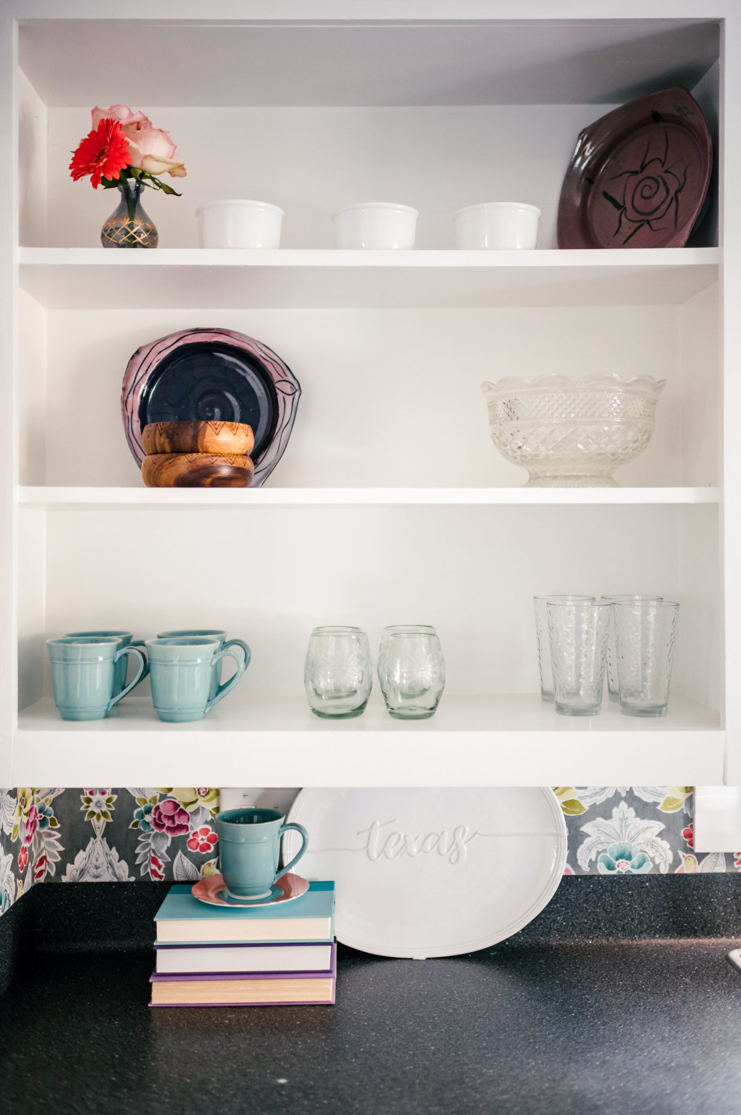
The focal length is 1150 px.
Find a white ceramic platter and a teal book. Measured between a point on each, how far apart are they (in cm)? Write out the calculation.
White ceramic platter: at (434, 863), depth ≈ 159.0 cm
Teal book: at (246, 922), depth ≈ 145.0 cm
Difference in the image plane ≈ 24.7 cm
Depth difference = 159.0 - 145.0 = 14.0 cm
Total distance = √(difference in the image plane² + depth difference²) = √(24.7² + 14.0²) = 28.4 cm
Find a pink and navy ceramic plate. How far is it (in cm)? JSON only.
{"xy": [213, 389], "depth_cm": 156.3}
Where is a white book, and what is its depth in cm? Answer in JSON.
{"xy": [244, 959], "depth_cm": 144.6}
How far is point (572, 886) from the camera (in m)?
1.608
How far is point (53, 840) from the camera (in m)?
1.617
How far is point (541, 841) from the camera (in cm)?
158.7
